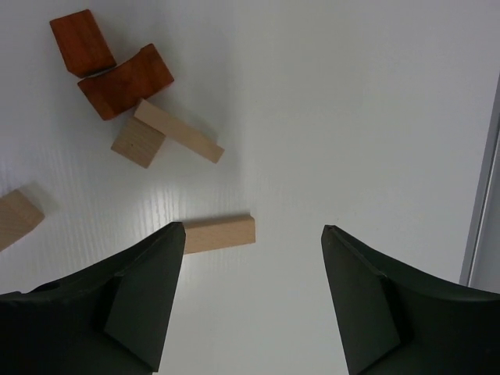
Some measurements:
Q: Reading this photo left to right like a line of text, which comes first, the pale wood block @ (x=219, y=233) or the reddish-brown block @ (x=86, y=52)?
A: the reddish-brown block
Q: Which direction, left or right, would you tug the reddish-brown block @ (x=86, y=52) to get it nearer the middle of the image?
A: right
